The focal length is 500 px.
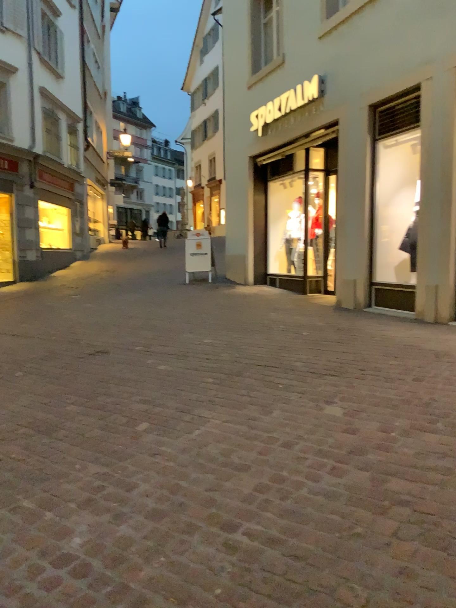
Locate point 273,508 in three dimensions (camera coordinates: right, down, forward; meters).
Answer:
(0.20, 0.93, 2.21)

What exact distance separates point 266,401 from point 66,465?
1.36m

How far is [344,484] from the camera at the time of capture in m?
2.34

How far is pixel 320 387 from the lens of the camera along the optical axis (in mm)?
3623

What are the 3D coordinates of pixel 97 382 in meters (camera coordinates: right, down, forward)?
(-1.10, 0.72, 4.27)

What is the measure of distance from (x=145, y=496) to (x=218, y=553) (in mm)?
589

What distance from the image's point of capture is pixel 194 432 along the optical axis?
3.09 m

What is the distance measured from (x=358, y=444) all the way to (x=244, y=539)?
962 millimetres

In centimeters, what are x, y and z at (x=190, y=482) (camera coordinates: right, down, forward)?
(-18, 92, 250)

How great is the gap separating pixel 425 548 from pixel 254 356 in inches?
108

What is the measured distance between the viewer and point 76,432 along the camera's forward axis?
3275mm

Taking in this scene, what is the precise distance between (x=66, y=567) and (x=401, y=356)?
305cm

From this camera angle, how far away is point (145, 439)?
3.07 metres

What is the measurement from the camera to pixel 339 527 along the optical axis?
204 cm

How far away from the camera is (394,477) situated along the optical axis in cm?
236

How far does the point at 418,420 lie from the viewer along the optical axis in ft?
9.52

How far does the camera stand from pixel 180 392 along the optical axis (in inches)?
151
